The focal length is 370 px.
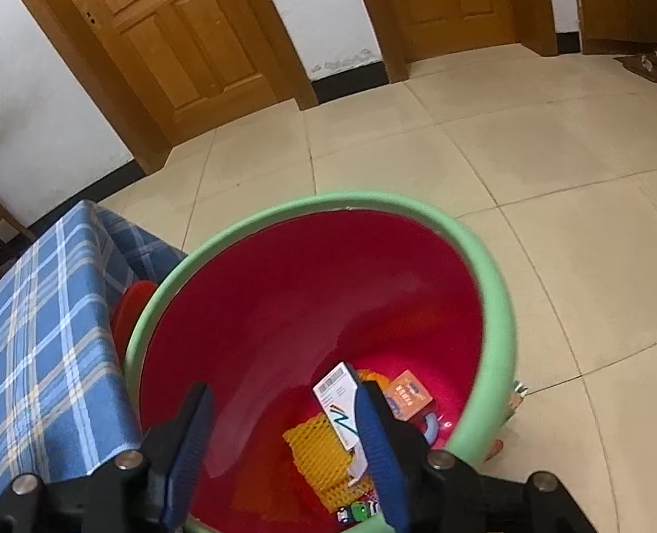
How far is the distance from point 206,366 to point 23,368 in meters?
0.169

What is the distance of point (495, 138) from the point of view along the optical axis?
113.1 cm

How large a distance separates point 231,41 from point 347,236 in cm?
173.4

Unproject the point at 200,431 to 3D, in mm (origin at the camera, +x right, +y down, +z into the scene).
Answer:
(-35, 46, 92)

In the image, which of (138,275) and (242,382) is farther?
(138,275)

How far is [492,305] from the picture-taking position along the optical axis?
0.504 ft

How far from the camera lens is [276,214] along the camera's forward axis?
281 mm

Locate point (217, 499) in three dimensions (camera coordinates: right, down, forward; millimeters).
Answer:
(-80, 174, 228)

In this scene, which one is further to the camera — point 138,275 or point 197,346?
point 138,275

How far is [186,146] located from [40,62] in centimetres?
96.7

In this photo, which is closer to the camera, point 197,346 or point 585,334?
point 197,346

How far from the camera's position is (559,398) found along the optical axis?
1.893 feet

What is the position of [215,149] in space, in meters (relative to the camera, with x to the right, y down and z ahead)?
(-0.536, -0.584, 1.689)

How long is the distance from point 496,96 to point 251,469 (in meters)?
1.555

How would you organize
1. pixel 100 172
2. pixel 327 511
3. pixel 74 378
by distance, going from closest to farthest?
1. pixel 74 378
2. pixel 327 511
3. pixel 100 172

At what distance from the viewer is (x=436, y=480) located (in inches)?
2.68

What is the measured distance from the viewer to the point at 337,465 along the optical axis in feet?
1.154

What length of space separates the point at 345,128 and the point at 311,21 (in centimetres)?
52.9

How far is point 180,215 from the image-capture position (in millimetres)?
1401

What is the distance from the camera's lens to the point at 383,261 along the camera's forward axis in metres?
0.286

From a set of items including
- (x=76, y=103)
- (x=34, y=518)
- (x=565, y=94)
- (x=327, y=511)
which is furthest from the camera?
(x=76, y=103)

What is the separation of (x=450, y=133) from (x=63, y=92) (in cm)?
178.2

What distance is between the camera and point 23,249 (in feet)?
6.343
